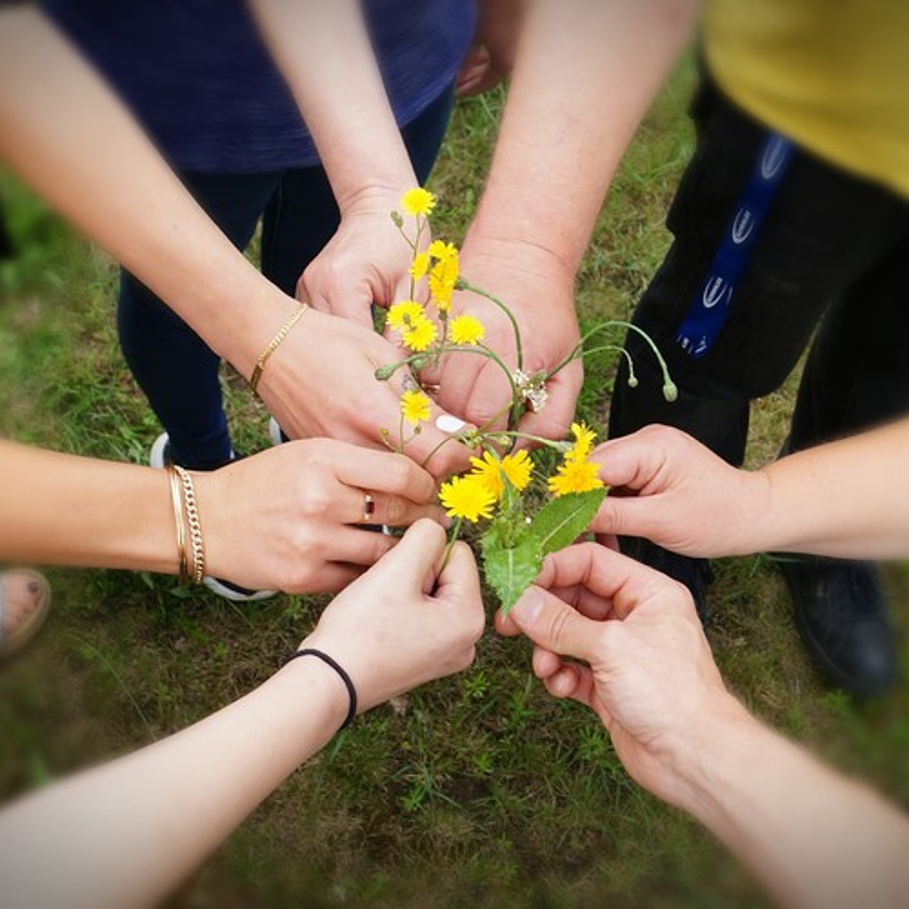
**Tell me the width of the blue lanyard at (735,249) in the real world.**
I'd say 2.3 cm.

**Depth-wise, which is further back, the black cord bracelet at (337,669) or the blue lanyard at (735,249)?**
That would be the blue lanyard.

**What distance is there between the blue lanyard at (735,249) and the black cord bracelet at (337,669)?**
Close to 45.4 cm.

